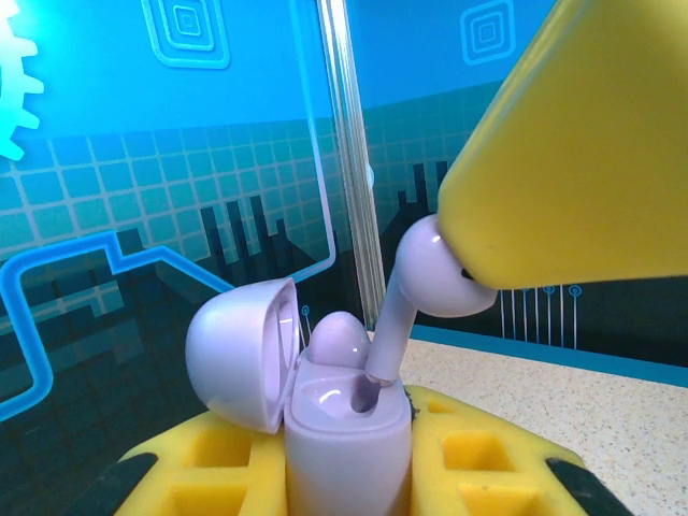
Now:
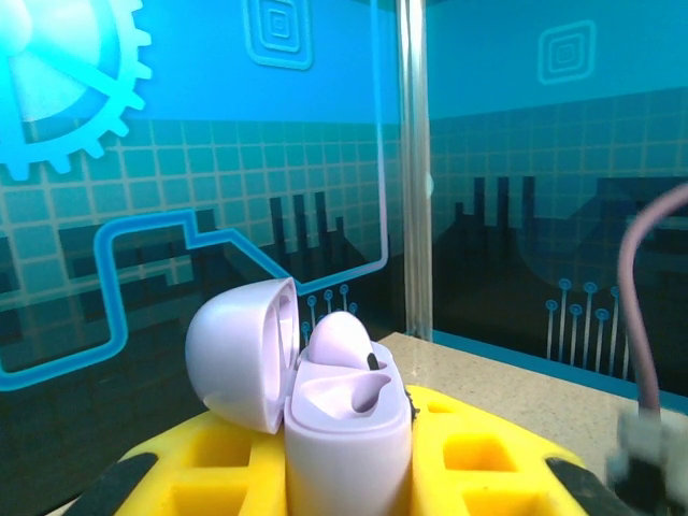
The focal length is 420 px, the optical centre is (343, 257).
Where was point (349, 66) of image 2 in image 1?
[272, 60]
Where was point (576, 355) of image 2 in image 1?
[529, 331]
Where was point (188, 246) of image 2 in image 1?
[113, 271]
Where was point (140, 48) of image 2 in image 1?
[25, 59]
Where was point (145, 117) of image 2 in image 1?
[42, 136]
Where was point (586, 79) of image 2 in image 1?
[509, 57]
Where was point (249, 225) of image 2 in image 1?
[181, 239]
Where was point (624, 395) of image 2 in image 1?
[574, 365]
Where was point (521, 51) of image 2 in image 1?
[445, 32]
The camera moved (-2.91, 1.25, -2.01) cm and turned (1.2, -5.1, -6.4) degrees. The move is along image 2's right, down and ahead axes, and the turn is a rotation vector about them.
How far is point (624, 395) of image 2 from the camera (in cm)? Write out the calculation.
Match in image 1: (574, 365)
Lens distortion: small
Corrected for the turn = (574, 365) rotated by (-1.2, 5.1, 6.4) degrees = (612, 409)
Shift in y = 409 - 395 = 14 px
Pixels from centre = 409 - 257 = 152 px
Depth = (focal length * move down - pixels from centre * move ahead) / shift = (420 * 1.25 - 152 * (-2.01)) / 14 = (525 - (-305.52)) / 14 = 830.52 / 14 = 59.3 cm
